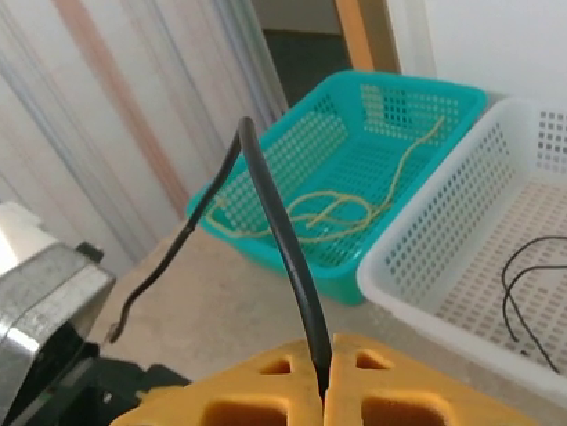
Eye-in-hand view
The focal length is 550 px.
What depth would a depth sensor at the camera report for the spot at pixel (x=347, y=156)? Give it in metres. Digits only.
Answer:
0.832
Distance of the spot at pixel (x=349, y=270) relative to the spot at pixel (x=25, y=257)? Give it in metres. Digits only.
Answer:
0.392
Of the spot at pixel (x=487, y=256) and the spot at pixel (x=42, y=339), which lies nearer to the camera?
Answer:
spot at pixel (x=42, y=339)
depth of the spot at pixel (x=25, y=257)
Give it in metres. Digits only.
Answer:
0.175
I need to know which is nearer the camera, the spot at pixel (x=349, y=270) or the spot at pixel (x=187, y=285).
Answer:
spot at pixel (x=349, y=270)
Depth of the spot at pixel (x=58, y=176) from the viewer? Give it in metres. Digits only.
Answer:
0.769
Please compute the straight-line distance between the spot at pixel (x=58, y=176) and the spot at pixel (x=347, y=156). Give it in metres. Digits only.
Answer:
0.413
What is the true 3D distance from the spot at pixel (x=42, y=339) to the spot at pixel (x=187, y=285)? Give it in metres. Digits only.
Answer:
0.599
